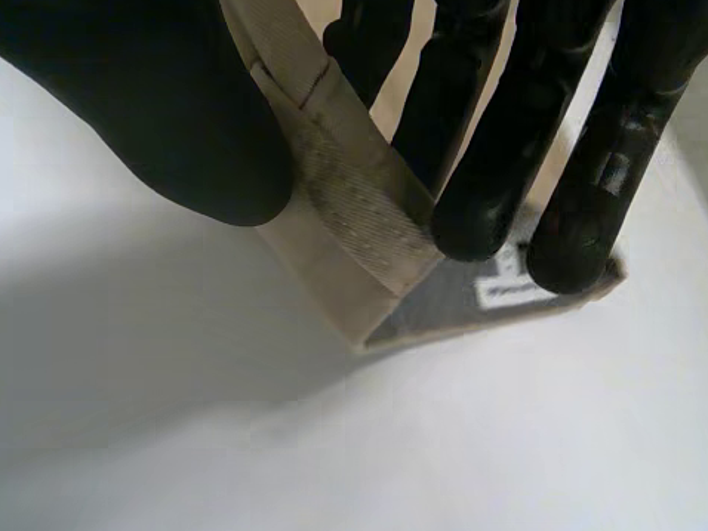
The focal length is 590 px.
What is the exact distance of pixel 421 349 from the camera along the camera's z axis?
0.273 m

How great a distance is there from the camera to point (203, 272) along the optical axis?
0.216 meters

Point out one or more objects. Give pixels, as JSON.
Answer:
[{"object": "grey label", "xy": [504, 290]}, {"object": "waistband", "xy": [350, 210]}]

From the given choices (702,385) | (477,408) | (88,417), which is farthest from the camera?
(702,385)

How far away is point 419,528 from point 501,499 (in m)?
0.055

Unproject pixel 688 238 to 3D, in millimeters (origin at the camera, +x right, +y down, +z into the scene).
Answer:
(333, -27, 562)

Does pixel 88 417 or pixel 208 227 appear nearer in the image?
pixel 88 417

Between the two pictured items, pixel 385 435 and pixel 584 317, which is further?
pixel 584 317

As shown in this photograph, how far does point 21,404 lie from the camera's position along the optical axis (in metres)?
0.169

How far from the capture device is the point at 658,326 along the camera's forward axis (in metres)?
0.437

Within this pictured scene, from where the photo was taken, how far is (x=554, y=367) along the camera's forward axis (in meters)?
0.331

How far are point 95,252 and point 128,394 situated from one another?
47 millimetres

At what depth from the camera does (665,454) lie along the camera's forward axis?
37.3cm

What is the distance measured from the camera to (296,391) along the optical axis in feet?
0.727

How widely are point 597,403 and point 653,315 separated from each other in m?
0.132

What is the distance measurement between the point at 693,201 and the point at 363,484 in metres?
0.563

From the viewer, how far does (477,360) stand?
295 millimetres

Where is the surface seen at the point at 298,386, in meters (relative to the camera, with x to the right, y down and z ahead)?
(-0.021, 0.046, 0.223)
